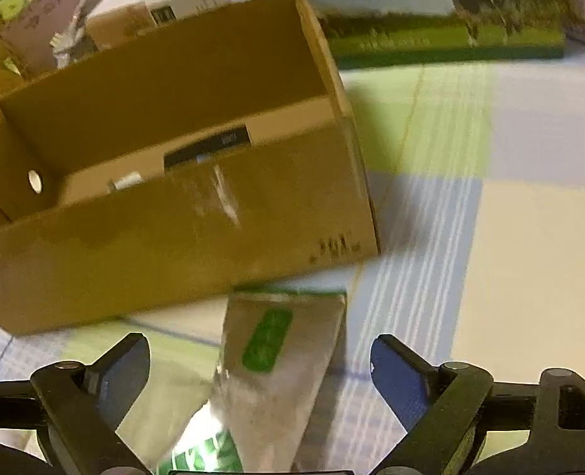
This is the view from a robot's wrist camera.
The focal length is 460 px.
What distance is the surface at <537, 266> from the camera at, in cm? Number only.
28.9
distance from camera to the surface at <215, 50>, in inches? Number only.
15.8
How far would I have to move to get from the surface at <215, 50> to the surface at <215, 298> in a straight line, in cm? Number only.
22.5
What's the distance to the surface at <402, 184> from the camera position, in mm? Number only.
363
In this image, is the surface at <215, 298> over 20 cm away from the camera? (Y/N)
Y.
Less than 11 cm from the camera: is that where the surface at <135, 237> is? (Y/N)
N.
